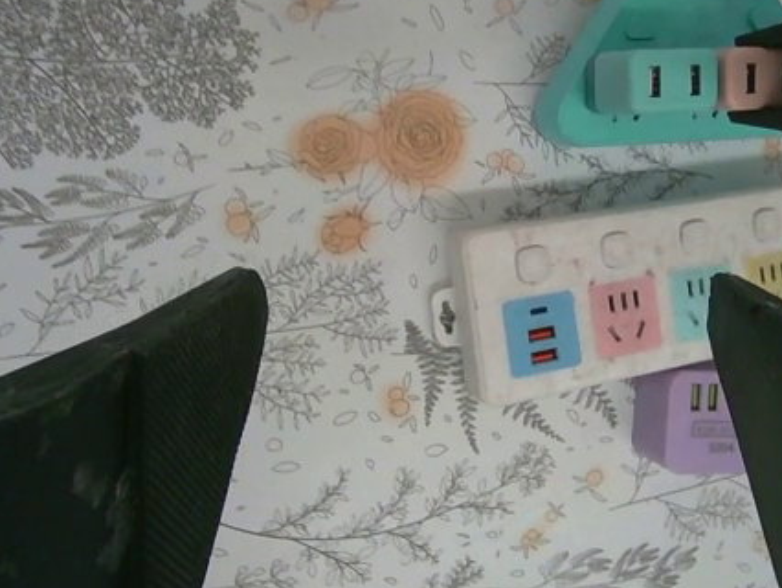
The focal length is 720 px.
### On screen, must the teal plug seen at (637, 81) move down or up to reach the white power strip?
down

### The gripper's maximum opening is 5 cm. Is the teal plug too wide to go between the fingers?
no

